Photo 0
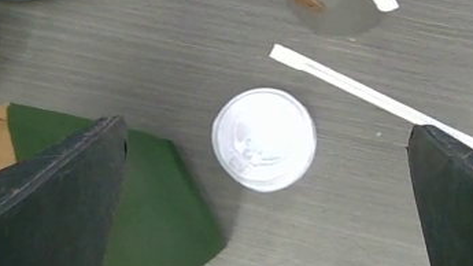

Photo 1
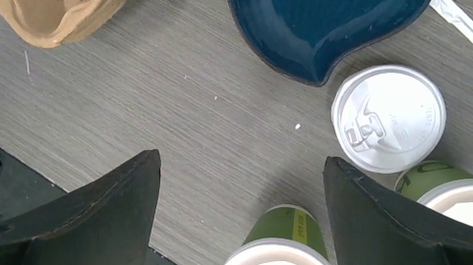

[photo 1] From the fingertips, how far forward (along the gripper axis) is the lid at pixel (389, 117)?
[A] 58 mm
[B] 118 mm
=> [B] 118 mm
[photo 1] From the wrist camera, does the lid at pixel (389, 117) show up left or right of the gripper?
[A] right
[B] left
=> [A] right
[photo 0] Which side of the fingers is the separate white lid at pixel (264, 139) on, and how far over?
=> Left 8 mm
